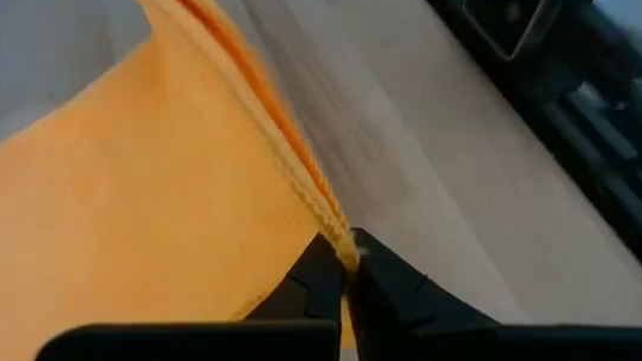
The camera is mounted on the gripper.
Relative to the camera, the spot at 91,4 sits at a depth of 27.8 centimeters.
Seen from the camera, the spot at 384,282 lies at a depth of 7.4 centimeters.
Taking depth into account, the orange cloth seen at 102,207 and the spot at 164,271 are 5.4 centimeters apart.
